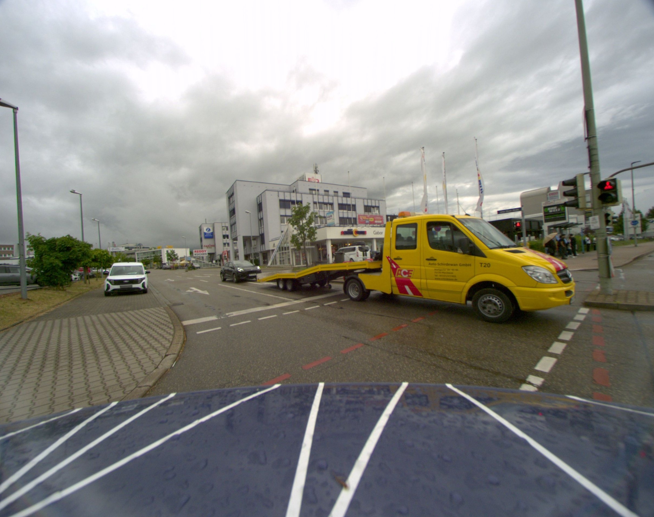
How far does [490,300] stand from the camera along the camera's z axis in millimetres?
4782

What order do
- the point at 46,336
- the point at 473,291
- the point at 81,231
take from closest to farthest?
the point at 473,291, the point at 46,336, the point at 81,231

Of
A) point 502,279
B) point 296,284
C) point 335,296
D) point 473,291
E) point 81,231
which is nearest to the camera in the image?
point 502,279

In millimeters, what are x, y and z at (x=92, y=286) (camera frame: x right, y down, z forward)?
(-18514, 2166, 19161)

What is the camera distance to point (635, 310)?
508cm

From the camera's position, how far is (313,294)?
1026cm

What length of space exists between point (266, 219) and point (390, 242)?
139ft

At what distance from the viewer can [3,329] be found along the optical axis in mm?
6346

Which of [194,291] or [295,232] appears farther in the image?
[295,232]

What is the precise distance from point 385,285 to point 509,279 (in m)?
2.70

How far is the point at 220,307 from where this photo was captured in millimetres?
8625

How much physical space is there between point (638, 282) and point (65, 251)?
2477cm

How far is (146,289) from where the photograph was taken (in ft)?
43.2

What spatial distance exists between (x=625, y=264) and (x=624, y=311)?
1347cm

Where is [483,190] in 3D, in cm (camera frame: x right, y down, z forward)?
(1229, -537, 1966)

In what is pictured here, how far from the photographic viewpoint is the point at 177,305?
31.4 feet

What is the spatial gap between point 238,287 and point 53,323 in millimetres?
7881

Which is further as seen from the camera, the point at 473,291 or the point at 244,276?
the point at 244,276

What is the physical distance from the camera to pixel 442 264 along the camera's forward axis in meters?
5.37

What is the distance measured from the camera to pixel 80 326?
6657mm

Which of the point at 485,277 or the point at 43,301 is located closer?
the point at 485,277

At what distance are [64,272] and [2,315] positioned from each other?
7504mm

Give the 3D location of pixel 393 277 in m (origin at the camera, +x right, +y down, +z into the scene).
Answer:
(1.70, 0.48, 6.41)
